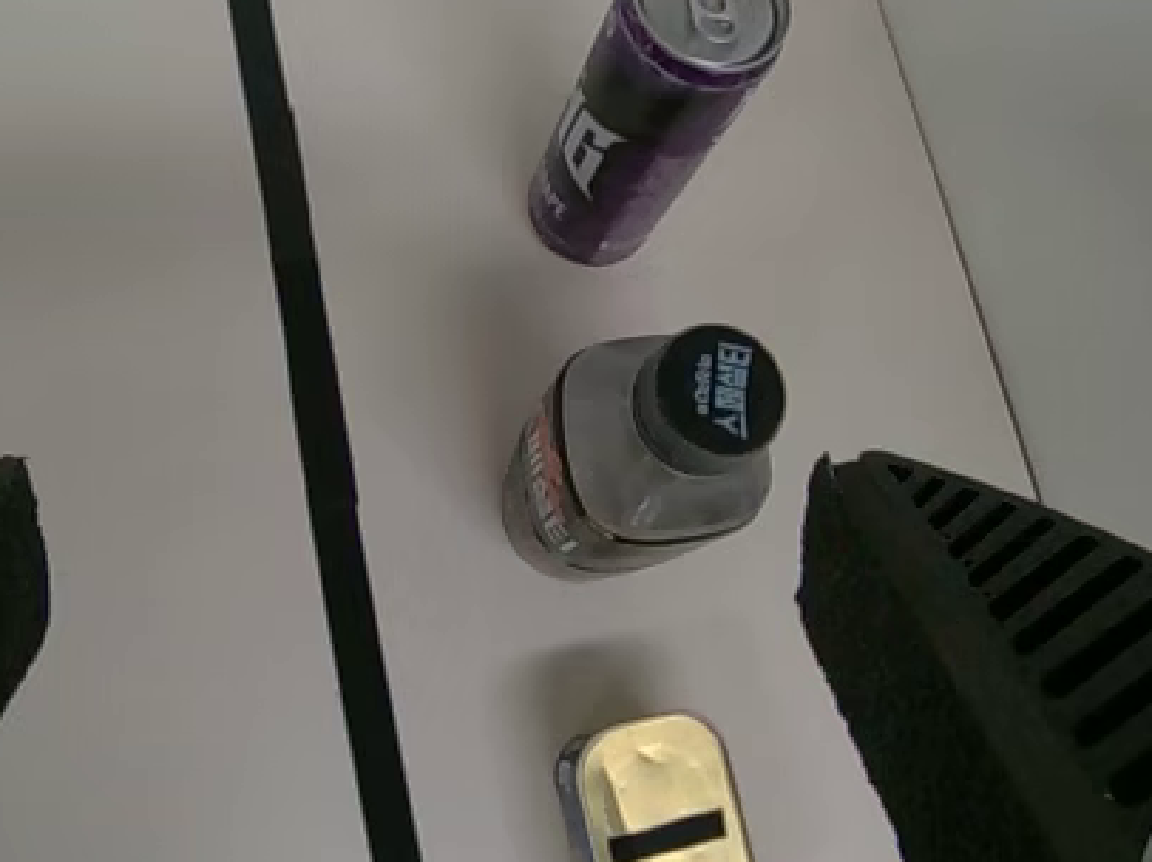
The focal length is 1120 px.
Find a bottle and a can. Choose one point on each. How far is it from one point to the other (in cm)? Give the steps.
Bottle: pixel (637, 466), depth ≈ 32.6 cm
Can: pixel (702, 12), depth ≈ 35.8 cm
Difference across the image ≈ 14.7 cm
Depth difference = 35.8 - 32.6 = 3.2 cm
Total distance = √(difference across the image² + depth difference²) = √(14.7² + 3.2²) = 15.0 cm
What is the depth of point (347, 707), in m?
0.422
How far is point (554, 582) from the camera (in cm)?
45.1
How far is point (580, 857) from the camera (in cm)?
40.1
